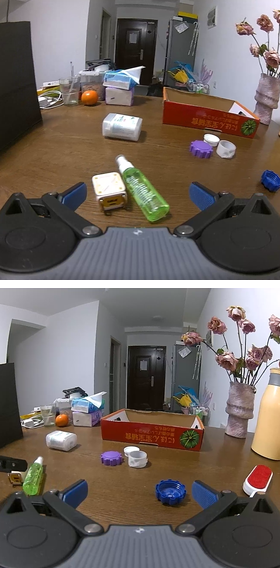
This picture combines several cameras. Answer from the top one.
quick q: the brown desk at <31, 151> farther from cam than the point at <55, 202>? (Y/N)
Y.
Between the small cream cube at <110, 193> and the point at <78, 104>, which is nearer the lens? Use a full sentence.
For the point at <78, 104> versus the small cream cube at <110, 193>, closer to the camera is the small cream cube at <110, 193>.
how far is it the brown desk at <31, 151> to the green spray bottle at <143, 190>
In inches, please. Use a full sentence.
In the real scene, the brown desk at <31, 151> and the green spray bottle at <143, 190> are separated by 10.5 inches, point to point.
